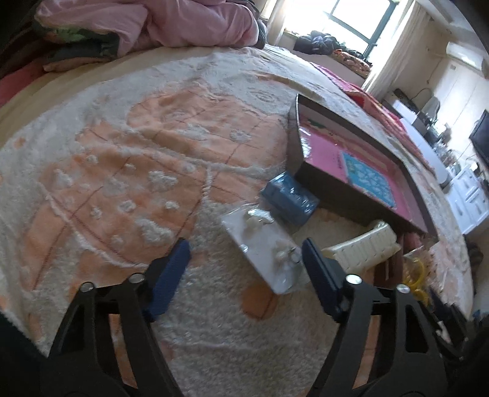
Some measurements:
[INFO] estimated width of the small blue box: 42 mm
